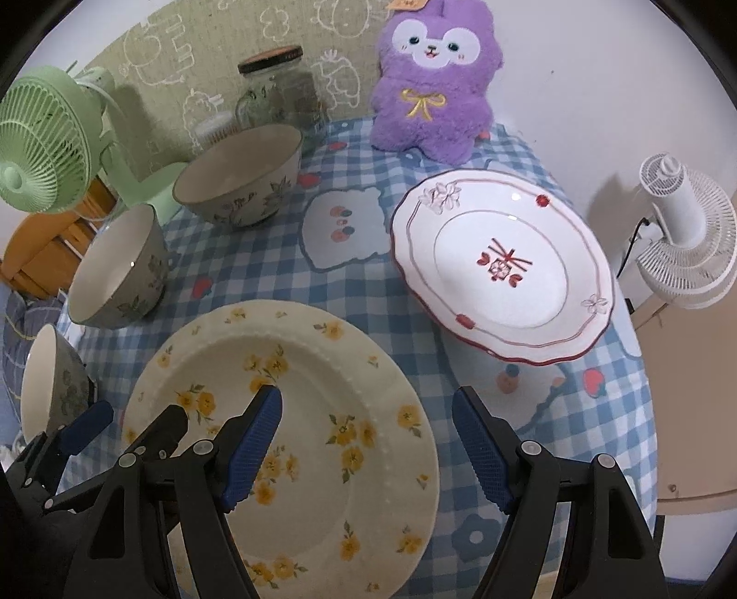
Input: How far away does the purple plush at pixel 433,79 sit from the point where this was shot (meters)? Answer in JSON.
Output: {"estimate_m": 0.195}
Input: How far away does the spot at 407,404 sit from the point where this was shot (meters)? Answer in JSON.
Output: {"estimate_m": 0.134}
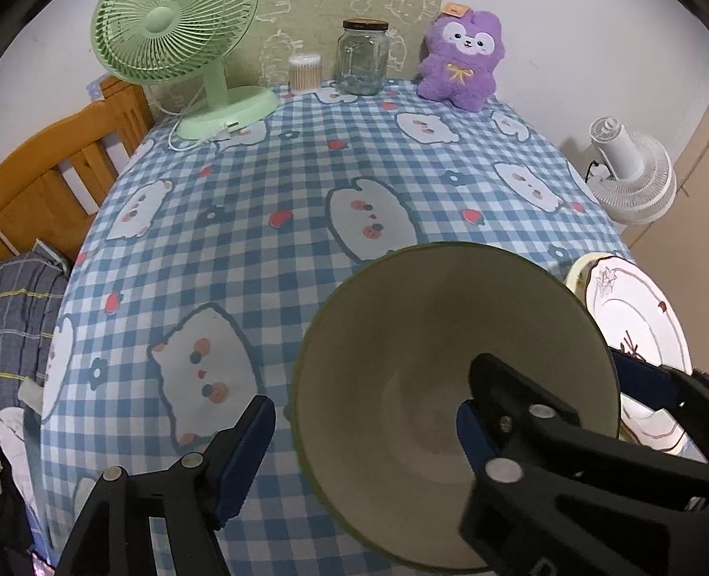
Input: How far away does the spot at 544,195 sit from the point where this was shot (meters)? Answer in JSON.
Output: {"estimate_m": 0.318}
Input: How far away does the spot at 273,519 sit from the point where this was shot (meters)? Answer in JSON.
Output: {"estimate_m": 0.138}
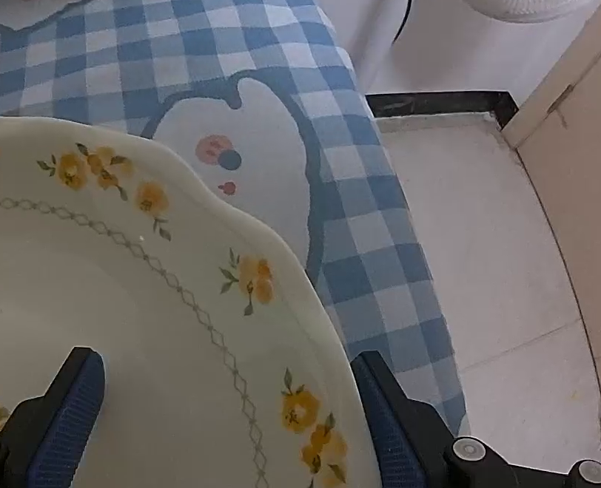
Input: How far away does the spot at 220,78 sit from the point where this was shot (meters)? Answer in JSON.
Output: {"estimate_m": 0.179}
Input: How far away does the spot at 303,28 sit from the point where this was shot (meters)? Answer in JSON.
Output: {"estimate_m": 0.200}
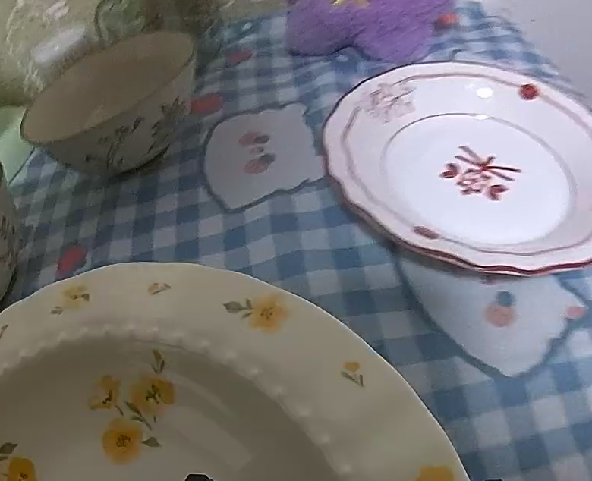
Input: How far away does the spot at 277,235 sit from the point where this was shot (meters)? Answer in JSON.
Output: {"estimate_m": 0.256}
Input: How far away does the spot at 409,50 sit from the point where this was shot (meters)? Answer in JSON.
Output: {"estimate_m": 0.344}
